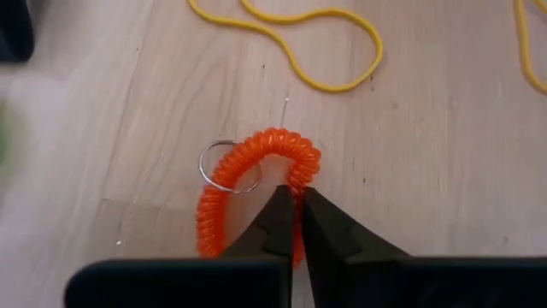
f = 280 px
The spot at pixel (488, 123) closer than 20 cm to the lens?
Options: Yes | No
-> Yes
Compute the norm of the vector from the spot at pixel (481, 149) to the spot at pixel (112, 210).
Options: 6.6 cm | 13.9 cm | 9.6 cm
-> 13.9 cm
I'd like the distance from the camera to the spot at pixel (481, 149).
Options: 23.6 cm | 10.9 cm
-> 10.9 cm
